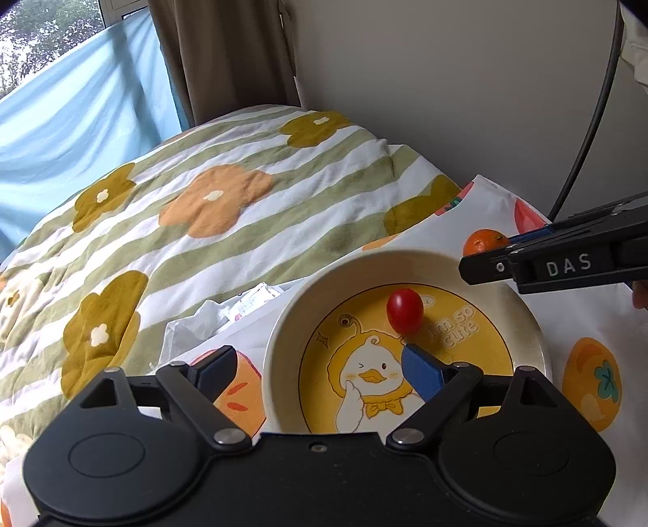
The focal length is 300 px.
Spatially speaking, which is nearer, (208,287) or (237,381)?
(237,381)

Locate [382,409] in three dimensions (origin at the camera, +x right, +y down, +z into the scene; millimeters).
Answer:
(44, 89, 193)

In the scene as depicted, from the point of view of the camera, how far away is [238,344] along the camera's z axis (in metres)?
0.243

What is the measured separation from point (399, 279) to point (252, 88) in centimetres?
129.4

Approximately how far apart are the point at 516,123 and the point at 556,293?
1.899 feet

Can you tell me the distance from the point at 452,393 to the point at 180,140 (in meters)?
1.115

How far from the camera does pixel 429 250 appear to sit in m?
0.237

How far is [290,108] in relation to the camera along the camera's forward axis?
3.398ft

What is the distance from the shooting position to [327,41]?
34.09 inches

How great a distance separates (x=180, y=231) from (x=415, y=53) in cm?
80.6

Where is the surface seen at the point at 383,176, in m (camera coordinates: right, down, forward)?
(0.148, -0.239, 0.654)

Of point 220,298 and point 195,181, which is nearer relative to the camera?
point 220,298

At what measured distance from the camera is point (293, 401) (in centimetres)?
19.2

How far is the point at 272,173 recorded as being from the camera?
0.733 meters

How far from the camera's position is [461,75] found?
0.596 metres

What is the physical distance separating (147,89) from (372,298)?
55.18 inches

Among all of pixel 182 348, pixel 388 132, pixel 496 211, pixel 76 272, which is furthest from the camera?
pixel 388 132

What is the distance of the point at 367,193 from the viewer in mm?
628

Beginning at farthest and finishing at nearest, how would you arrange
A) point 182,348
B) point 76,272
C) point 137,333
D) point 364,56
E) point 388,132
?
point 388,132 > point 364,56 > point 76,272 > point 137,333 > point 182,348

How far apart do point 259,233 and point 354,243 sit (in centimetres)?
19.6

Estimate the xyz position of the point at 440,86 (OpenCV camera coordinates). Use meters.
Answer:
(0.343, -0.548, 0.672)

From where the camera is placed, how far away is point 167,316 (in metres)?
0.476

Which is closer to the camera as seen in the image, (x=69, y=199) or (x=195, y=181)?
(x=195, y=181)
